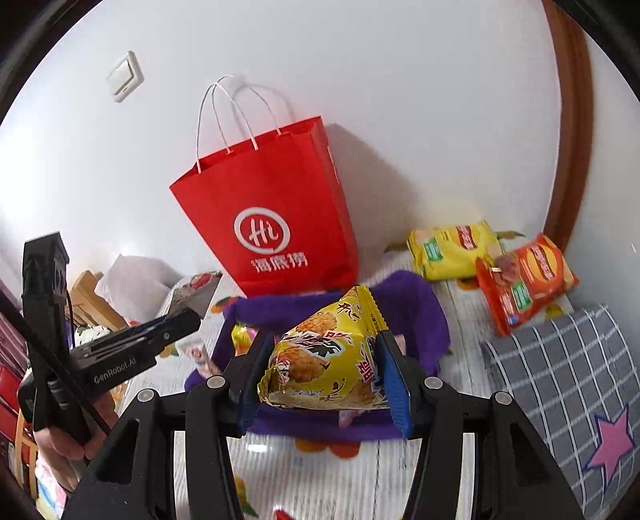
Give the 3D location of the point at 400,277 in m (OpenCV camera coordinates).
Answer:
(0.117, 0.009, 0.373)

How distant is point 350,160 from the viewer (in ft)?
1.233

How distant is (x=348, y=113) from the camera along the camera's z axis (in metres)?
0.319

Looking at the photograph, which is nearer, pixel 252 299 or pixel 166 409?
pixel 166 409

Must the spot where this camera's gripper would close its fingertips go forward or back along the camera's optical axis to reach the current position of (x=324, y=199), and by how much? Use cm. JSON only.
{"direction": "forward", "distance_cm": 17.7}

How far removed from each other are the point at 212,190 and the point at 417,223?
0.368 m

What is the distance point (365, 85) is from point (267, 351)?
0.367 m

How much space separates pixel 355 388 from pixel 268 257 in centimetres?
31.7

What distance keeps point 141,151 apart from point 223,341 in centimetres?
41.7

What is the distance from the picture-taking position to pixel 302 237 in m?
0.351

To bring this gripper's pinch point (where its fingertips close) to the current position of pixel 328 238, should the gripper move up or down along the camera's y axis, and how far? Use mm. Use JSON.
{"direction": "up", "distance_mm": 85}

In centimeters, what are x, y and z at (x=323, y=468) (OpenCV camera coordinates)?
(-0.1, 23.5, 22.7)

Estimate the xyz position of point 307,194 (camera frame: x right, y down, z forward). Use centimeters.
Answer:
(-2.2, -9.8, 30.1)

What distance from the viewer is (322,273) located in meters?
0.404

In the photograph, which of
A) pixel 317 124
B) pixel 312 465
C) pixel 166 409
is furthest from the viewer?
pixel 317 124

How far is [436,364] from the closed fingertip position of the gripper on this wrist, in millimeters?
182

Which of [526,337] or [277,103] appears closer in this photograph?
[526,337]

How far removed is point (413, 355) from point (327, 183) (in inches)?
9.57

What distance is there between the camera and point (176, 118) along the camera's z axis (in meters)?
0.315

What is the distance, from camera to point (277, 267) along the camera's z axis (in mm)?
400

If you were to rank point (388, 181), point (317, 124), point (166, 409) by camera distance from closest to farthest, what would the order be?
point (166, 409), point (317, 124), point (388, 181)

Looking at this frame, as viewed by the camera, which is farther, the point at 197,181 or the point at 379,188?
the point at 379,188

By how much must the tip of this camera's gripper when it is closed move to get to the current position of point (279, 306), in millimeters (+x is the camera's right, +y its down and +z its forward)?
(-78, 20, 277)

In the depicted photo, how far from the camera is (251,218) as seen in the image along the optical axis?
330 mm

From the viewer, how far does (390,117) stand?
0.315 metres

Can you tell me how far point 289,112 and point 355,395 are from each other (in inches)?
15.01

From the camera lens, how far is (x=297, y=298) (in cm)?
39.9
